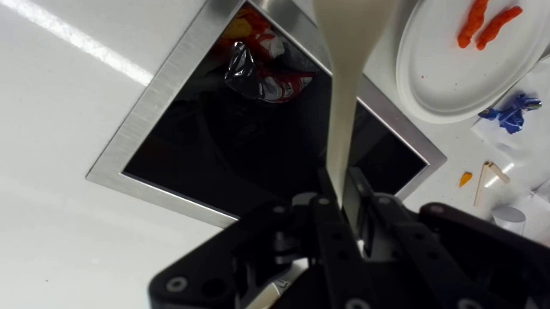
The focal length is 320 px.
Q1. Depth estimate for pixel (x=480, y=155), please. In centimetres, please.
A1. 35.1 cm

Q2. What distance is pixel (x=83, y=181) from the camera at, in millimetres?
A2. 228 mm

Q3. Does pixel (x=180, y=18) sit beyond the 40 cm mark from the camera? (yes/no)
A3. no

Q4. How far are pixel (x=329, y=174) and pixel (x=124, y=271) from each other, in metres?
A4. 0.234 m

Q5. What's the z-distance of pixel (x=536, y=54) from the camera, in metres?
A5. 0.272 m

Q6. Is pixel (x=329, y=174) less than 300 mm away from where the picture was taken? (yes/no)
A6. yes

